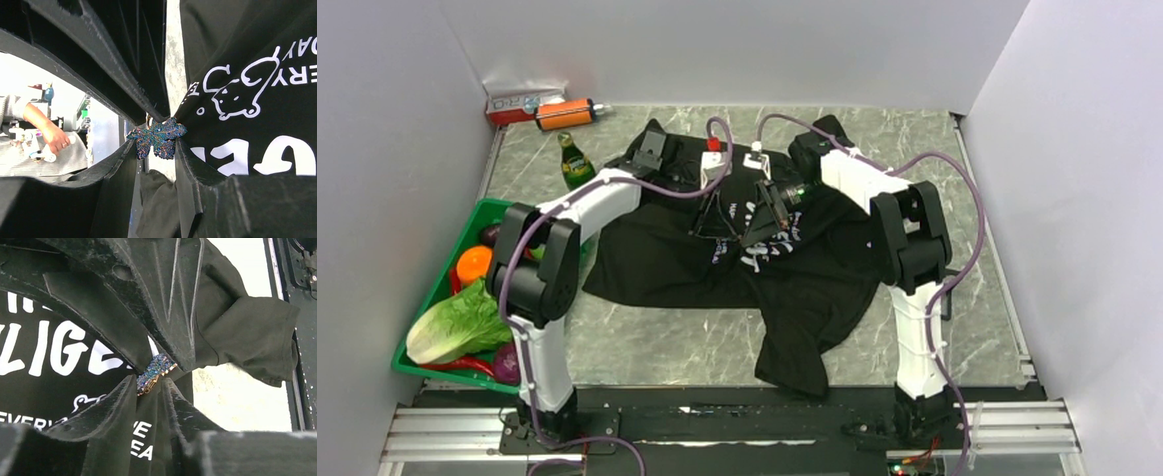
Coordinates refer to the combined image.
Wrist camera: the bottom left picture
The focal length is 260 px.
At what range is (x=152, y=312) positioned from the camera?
11.8 cm

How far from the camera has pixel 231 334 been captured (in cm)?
31.3

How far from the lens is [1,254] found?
10.5cm

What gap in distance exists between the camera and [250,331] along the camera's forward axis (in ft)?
1.072

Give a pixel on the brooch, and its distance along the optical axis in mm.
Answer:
(155, 372), 156 mm

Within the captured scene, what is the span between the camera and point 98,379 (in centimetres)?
21.9

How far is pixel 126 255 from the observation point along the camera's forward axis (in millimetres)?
96

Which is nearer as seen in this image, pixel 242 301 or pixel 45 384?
pixel 45 384

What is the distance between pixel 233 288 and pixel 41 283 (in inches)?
10.86

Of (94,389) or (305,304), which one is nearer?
(94,389)

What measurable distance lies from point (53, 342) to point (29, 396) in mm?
52

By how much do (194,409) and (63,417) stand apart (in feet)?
0.508

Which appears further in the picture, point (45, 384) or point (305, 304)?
point (305, 304)

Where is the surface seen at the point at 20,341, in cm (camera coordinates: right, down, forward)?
(-12.5, -1.4, 23.1)

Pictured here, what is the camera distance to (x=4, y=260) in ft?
0.346

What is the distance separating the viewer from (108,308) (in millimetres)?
144

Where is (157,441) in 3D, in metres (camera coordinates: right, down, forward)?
(-0.001, 0.084, 0.257)

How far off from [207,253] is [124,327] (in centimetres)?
24.3
